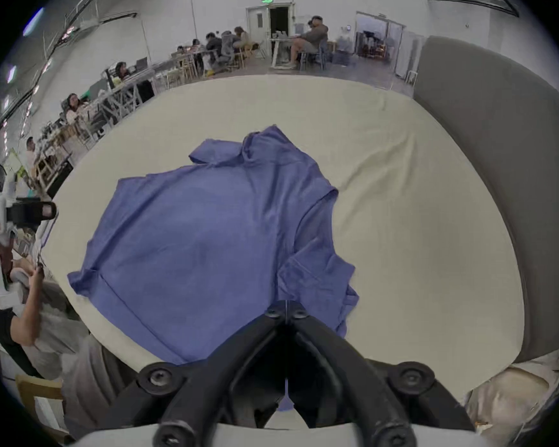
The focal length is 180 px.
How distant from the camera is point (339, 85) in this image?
794mm

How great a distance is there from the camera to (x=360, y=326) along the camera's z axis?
20.7 centimetres

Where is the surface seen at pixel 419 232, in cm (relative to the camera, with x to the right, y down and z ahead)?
(26.6, 1.8, 28.0)

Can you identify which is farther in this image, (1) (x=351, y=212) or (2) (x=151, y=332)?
(1) (x=351, y=212)

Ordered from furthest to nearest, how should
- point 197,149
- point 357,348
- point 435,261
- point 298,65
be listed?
point 298,65 → point 197,149 → point 435,261 → point 357,348

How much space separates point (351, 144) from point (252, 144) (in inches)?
10.23

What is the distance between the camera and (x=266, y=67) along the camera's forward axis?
11.006 feet

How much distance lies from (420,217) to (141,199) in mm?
621

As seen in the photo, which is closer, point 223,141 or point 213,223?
point 213,223

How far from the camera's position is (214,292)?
0.238m

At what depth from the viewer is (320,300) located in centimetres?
22.7

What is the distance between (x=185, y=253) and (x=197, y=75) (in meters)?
5.613

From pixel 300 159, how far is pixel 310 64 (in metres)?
4.718

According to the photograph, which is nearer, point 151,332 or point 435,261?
point 151,332

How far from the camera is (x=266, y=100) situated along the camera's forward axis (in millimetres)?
637

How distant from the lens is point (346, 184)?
349 mm

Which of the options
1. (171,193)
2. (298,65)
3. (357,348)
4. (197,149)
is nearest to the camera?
(357,348)

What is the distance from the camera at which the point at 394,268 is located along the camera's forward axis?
0.814 ft

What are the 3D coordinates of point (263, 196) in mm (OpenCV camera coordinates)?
(-29, -49, 326)

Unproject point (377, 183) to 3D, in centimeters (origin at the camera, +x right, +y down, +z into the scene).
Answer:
(21.2, -8.7, 35.1)

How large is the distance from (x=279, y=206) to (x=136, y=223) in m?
0.305

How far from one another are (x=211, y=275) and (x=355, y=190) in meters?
0.303

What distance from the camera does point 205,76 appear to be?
333.7 cm
